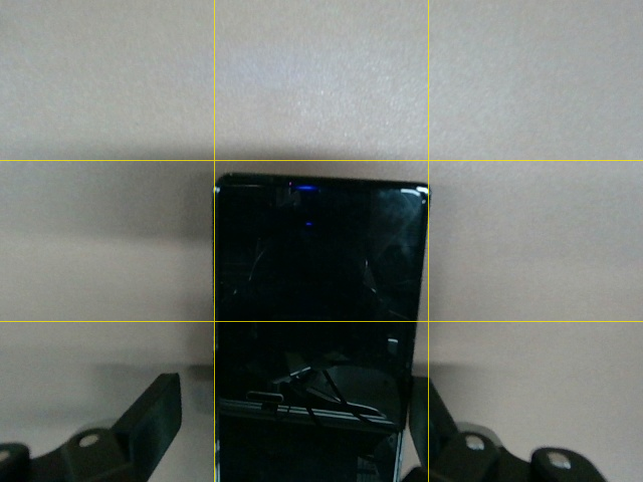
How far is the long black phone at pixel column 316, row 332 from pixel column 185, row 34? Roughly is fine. 11 centimetres
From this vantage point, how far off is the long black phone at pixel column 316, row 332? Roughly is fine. 13 centimetres
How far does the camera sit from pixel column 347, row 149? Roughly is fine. 13 centimetres
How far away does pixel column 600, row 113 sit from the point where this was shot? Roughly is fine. 13 centimetres
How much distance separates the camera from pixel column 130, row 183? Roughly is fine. 13 centimetres
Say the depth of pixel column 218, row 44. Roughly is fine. 12 centimetres
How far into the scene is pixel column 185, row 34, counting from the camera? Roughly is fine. 12 centimetres
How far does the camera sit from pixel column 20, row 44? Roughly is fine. 12 centimetres
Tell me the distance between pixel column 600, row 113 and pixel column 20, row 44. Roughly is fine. 19 centimetres
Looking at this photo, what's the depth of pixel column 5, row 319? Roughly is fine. 14 centimetres
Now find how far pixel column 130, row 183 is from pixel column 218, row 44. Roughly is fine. 6 centimetres
